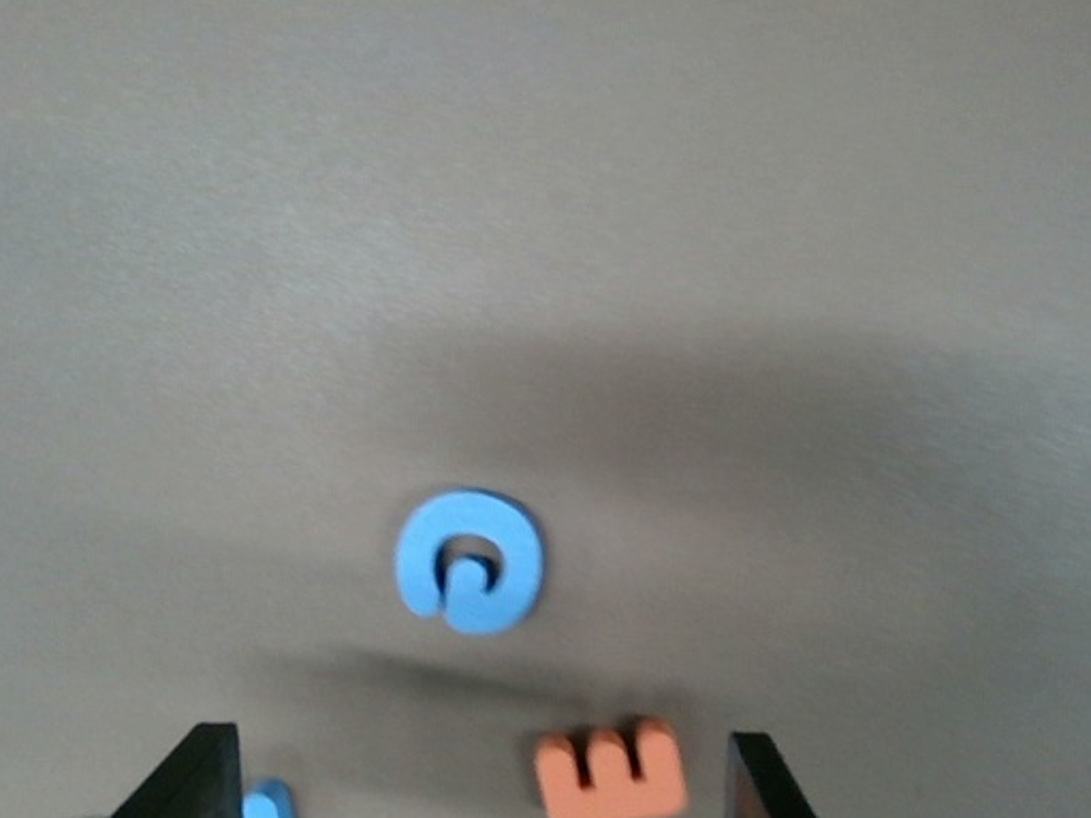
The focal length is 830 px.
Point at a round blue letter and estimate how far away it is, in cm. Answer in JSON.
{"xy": [470, 560], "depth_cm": 18.3}
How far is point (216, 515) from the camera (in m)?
0.193
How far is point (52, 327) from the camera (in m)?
0.189
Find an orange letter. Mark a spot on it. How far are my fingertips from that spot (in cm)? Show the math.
Where the fingertips would meet: at (484, 770), depth ≈ 16.4 cm
Orange letter: at (611, 772), depth ≈ 18.6 cm
Forward = object depth − fingertip depth = 18.6 − 16.4 = 2.2 cm
Right of the fingertips ≈ 2.7 cm
Down from the fingertips ≈ 0.8 cm
Total distance = √(forward² + right² + down²) = √(2.2² + 2.7² + 0.8²) = 3.6 cm
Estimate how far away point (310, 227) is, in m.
0.182
